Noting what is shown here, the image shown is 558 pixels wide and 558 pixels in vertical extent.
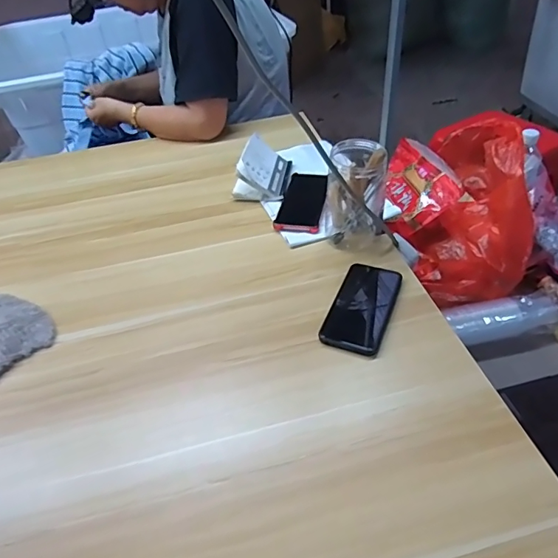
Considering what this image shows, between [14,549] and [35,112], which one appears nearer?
[14,549]

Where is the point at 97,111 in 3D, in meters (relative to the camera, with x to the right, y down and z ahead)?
(-0.416, -0.384, 1.047)

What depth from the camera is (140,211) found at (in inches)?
32.48

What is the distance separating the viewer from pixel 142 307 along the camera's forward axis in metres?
0.664

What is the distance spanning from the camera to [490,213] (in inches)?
31.58

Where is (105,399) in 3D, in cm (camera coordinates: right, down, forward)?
(-20.5, 14.2, 53.6)

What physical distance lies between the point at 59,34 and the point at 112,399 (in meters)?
1.652

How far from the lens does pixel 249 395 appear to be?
54.0 cm

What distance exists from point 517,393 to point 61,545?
3.579 ft

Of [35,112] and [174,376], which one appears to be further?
[35,112]

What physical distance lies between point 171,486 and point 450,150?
0.761 m

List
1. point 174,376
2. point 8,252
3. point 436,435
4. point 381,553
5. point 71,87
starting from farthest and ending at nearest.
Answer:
1. point 71,87
2. point 8,252
3. point 174,376
4. point 436,435
5. point 381,553

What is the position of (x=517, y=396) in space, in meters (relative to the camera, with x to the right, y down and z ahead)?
(0.612, 0.302, 1.160)

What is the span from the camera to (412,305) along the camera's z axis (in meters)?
0.623

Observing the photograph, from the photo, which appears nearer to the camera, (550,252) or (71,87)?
(550,252)

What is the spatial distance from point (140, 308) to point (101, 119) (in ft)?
1.992

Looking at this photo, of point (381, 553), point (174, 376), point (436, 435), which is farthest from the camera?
point (174, 376)

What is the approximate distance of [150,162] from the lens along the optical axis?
3.063 ft

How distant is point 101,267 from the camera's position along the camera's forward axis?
0.731 metres

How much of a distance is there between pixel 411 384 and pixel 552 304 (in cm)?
37.5

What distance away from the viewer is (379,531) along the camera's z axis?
0.426 metres

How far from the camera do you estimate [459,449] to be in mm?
468

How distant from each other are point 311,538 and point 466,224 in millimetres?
600
